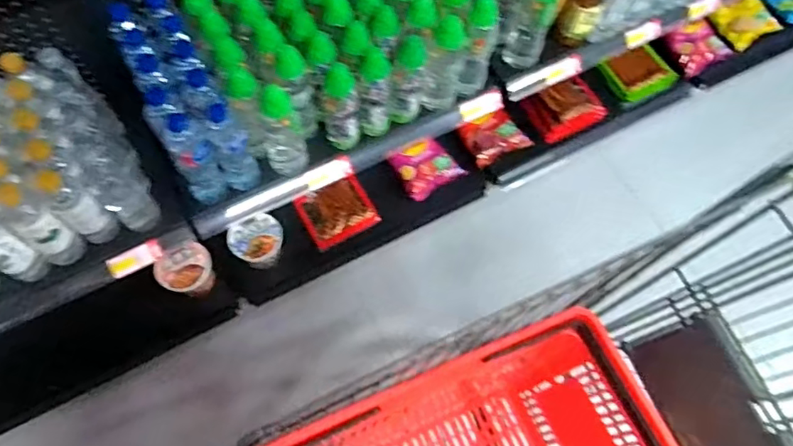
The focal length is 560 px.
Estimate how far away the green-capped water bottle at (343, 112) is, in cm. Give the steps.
Opposite edges: (337, 62), (343, 151)
True size ~ 17.2 cm
Size in pixels = sqrt((343 - 337)**2 + (151 - 62)**2) = 89 px
Depth = focal length * true size / size in pixels = 560 * 17.2 / 89 = 108.2 cm
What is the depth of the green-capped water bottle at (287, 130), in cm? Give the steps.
Opposite edges: (273, 83), (290, 176)
True size ~ 18.0 cm
Size in pixels = sqrt((290 - 273)**2 + (176 - 83)**2) = 95 px
Depth = focal length * true size / size in pixels = 560 * 18.0 / 95 = 106.1 cm
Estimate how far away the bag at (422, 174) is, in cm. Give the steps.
Opposite edges: (403, 189), (454, 158)
True size ~ 15.7 cm
Size in pixels = sqrt((454 - 403)**2 + (189 - 158)**2) = 60 px
Depth = focal length * true size / size in pixels = 560 * 15.7 / 60 = 146.5 cm
